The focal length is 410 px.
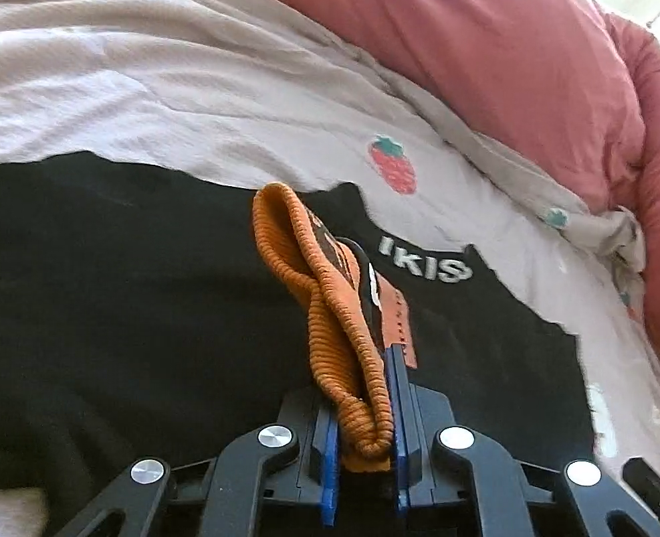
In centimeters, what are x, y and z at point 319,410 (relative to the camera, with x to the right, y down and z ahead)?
(-0.3, 3.3, 9.1)

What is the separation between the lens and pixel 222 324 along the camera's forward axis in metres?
0.187

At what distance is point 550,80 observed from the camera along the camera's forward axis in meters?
0.407

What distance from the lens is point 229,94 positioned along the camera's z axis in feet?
0.958

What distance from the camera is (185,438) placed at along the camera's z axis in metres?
0.147

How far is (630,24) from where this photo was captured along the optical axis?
0.453m

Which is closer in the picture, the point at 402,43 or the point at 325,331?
the point at 325,331

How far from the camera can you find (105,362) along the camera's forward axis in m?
0.141

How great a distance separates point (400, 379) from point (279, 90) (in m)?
0.303

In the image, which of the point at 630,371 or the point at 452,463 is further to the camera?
the point at 630,371

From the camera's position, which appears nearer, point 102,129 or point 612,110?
point 102,129

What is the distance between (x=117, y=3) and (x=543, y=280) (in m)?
0.502

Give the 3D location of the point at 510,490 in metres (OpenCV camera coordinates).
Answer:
(0.031, 0.040, 0.060)

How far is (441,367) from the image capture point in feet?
0.815

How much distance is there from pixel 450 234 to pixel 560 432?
201 mm

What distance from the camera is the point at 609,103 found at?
0.428 meters

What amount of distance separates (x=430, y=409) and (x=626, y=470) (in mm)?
206

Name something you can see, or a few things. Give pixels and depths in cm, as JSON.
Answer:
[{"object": "orange ribbed cuff", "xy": [338, 329], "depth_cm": 10.7}]
